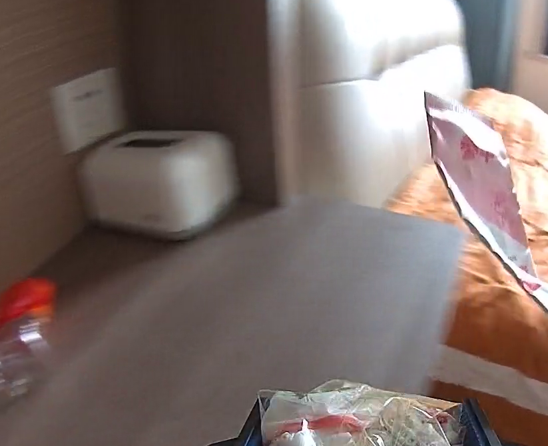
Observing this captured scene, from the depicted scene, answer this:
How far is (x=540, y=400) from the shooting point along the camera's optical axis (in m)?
0.614

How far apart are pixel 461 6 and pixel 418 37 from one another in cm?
109.5

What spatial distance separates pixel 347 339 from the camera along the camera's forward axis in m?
0.291

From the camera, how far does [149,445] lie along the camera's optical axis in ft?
0.757

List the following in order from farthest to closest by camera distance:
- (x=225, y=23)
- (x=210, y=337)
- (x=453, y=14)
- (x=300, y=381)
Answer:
(x=453, y=14)
(x=225, y=23)
(x=210, y=337)
(x=300, y=381)

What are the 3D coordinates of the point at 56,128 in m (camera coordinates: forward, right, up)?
(0.429, -0.259, 0.122)

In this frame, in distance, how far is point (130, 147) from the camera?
1.464 ft

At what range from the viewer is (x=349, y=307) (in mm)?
322

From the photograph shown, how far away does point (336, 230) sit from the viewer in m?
0.424

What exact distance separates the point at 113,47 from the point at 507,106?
63.93 inches

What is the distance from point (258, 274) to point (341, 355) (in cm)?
12.2

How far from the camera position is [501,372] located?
639mm

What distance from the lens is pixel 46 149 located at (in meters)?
0.423

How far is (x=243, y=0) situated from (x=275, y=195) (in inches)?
8.87

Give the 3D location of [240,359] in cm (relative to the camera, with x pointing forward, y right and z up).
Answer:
(28.7, -2.6, -9.7)

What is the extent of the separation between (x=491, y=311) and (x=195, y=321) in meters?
0.570

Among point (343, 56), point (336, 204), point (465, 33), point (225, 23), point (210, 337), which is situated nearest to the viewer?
point (210, 337)

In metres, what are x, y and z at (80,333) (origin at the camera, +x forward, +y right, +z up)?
(0.334, -0.179, -0.087)

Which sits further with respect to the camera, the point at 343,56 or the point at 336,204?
the point at 343,56

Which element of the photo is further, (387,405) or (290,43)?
(290,43)

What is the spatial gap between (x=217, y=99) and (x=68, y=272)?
0.819ft

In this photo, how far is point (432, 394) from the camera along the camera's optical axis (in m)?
0.739
